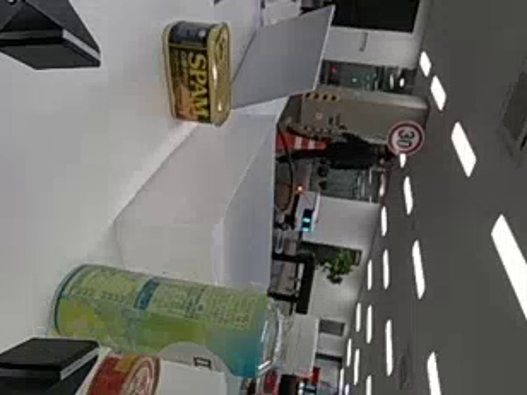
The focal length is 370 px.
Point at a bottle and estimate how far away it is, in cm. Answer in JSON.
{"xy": [165, 310], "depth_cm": 24.5}
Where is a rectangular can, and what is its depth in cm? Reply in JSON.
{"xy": [197, 72], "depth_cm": 35.5}
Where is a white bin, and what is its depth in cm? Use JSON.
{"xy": [173, 200], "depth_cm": 33.2}
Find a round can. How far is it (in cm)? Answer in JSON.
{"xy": [124, 385], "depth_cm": 31.0}
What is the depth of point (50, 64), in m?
0.136
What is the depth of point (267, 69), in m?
0.903
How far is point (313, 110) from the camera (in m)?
7.979
